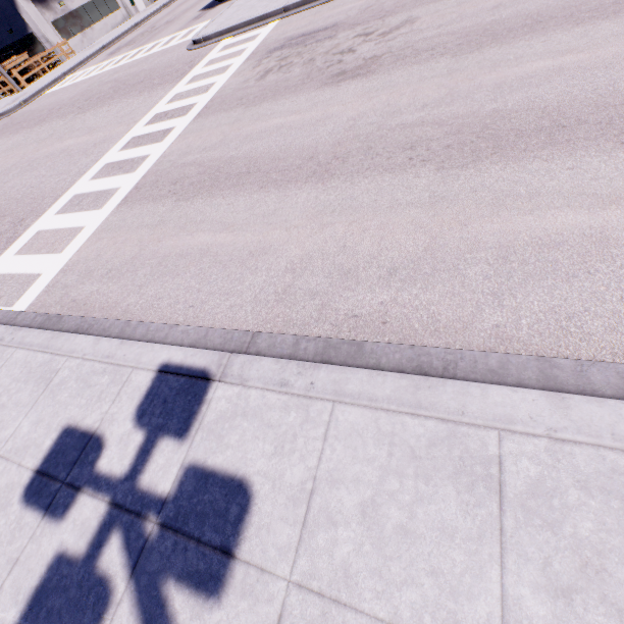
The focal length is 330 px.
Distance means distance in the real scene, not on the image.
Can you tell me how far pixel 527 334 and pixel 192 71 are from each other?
15.3 m

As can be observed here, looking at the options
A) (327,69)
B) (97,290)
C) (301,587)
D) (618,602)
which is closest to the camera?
(618,602)

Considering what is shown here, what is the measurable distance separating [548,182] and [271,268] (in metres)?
3.54

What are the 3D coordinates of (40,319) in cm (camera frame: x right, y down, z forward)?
(-455, 13, 553)

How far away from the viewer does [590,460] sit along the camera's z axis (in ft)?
6.69

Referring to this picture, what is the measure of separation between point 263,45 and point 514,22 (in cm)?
868

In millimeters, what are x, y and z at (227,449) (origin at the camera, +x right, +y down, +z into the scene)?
(-737, 1207, 2879)

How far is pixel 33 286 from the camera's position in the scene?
256 inches

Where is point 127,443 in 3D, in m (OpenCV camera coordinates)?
(-1.82, 1.30, 3.26)

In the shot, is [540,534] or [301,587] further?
[301,587]

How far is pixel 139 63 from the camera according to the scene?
58.7 feet

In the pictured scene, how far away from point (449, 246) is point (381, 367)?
1.72 meters

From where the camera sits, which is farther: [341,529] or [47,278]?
[47,278]

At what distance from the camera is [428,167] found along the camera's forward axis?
4.69m

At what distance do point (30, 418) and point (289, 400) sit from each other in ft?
10.9

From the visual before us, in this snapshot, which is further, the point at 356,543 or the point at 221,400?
the point at 221,400

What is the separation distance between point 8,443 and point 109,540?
6.95ft

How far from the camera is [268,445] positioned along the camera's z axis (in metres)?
2.78

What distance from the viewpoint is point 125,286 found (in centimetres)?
542

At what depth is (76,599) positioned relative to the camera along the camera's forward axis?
2559mm

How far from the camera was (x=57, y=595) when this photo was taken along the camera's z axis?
2.62 m

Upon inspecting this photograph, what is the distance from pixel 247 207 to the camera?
5.65 m

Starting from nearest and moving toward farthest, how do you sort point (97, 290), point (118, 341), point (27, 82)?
point (118, 341) → point (97, 290) → point (27, 82)
